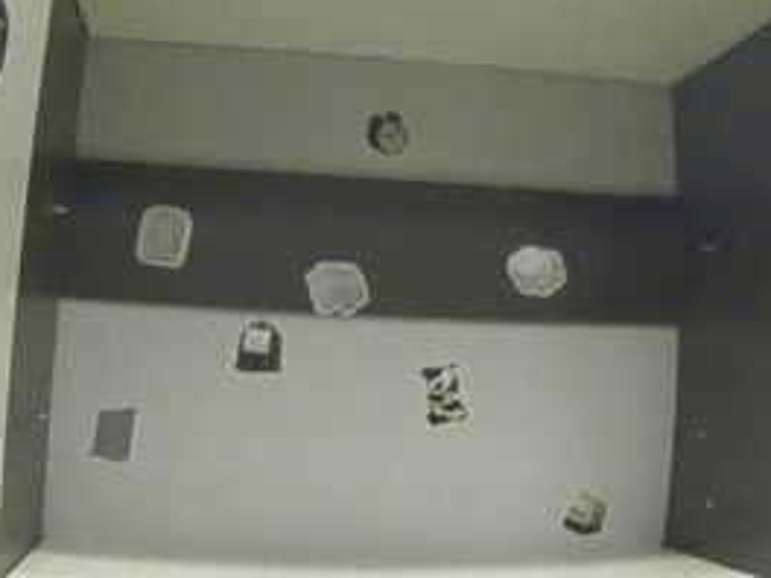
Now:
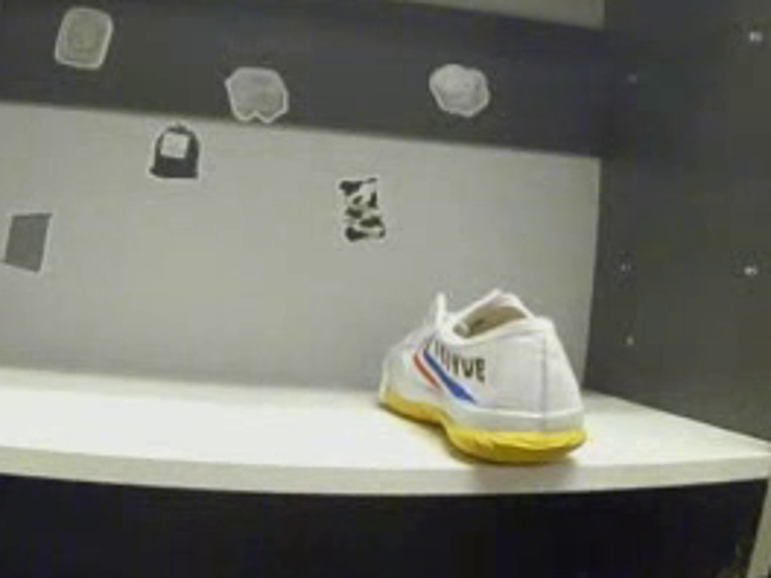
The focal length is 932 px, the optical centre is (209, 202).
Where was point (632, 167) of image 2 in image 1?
[708, 334]
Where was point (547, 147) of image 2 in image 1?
[624, 321]
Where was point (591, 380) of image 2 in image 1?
[671, 541]
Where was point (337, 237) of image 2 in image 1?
[419, 422]
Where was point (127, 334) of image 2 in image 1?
[216, 519]
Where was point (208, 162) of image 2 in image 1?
[290, 354]
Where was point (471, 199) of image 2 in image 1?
[550, 378]
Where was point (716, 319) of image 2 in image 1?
out of view
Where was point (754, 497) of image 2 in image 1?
out of view
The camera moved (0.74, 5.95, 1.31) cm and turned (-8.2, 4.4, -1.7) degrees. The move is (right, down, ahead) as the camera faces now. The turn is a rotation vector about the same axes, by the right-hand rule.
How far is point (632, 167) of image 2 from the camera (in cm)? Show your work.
Match in image 1: (708, 334)
Lens distortion: too large to triangulate
Depth ≈ 63.1 cm
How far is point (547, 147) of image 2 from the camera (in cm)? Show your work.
Match in image 1: (624, 321)
Lens distortion: too large to triangulate
Depth ≈ 67.7 cm
